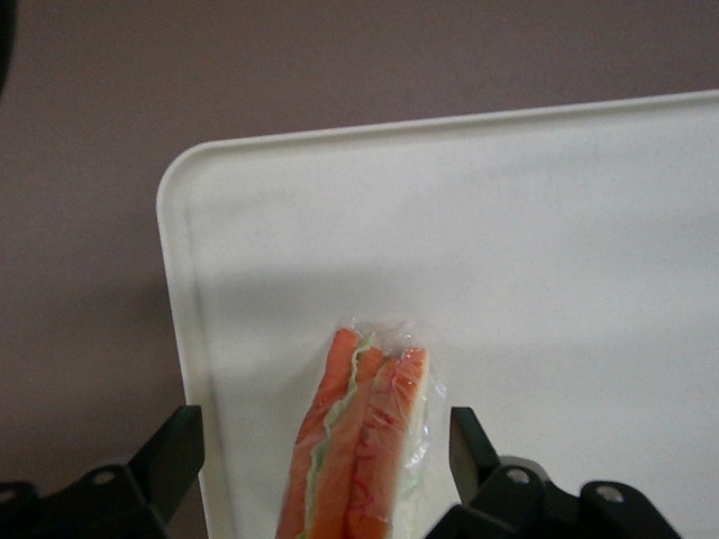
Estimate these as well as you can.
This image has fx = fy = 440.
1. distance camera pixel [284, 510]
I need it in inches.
Roughly 7 inches.
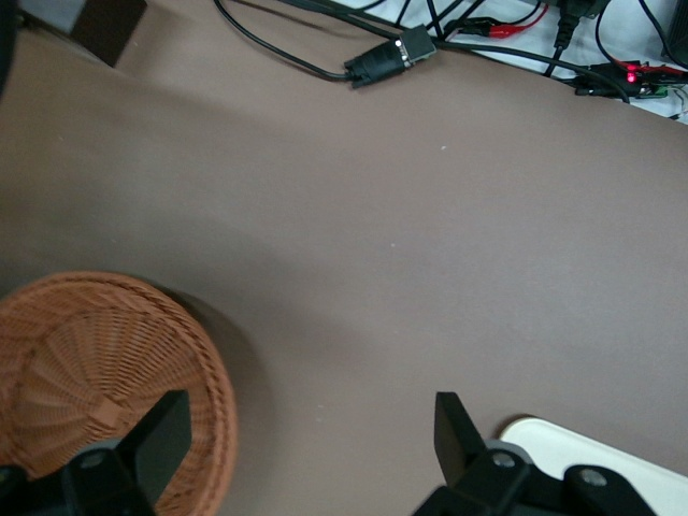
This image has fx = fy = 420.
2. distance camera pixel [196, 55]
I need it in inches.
Roughly 18 inches.
